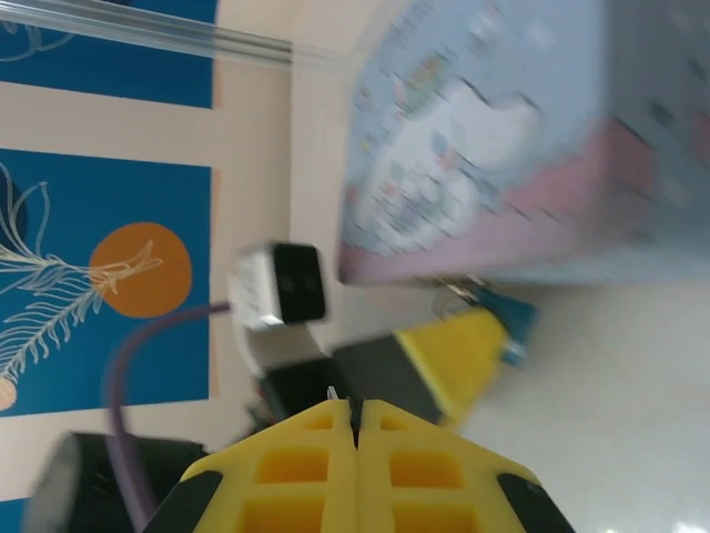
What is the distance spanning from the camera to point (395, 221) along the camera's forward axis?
215mm

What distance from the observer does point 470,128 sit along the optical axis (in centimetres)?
16.1

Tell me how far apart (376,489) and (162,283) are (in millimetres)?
761

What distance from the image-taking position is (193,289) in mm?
764

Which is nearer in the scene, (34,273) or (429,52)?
(429,52)

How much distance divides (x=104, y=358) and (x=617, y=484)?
29.09 inches

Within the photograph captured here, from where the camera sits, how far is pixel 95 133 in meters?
0.723

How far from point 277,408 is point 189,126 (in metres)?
0.728

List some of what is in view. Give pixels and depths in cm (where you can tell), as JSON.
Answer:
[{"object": "key", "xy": [331, 394]}, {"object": "box", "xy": [488, 144], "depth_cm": 15.1}, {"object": "padlock", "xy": [513, 320], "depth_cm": 17.3}]

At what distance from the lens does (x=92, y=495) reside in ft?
0.562

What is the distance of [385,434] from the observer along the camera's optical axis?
0.244 feet

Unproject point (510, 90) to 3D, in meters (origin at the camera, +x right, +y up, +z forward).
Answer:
(0.052, 0.057, 0.141)

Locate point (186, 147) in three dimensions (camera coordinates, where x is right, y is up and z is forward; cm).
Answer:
(-29.5, 21.1, 77.6)

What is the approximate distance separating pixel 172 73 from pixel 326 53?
0.353 metres

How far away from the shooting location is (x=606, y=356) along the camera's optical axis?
0.184 m

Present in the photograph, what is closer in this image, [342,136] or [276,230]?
[342,136]

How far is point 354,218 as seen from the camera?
255 millimetres

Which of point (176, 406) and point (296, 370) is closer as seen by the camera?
point (296, 370)
